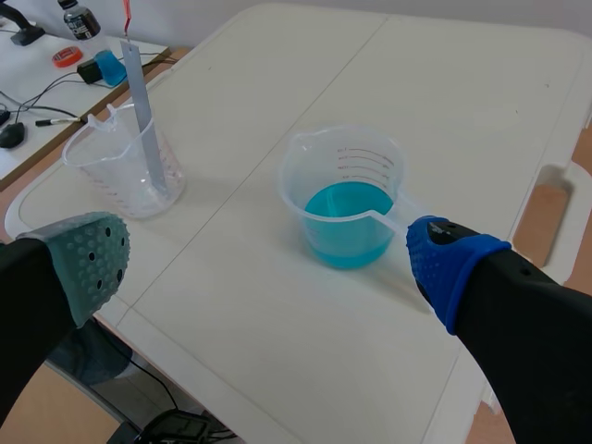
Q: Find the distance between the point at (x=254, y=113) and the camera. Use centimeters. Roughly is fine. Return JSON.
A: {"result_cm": 45}
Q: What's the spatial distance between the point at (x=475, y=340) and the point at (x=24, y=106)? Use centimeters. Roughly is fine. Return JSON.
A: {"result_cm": 130}
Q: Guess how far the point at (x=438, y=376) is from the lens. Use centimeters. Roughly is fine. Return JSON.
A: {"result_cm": 24}
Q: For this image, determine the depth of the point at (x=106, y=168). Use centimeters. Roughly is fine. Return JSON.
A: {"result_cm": 30}
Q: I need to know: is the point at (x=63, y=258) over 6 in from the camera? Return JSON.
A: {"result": false}
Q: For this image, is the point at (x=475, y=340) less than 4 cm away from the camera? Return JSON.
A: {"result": false}
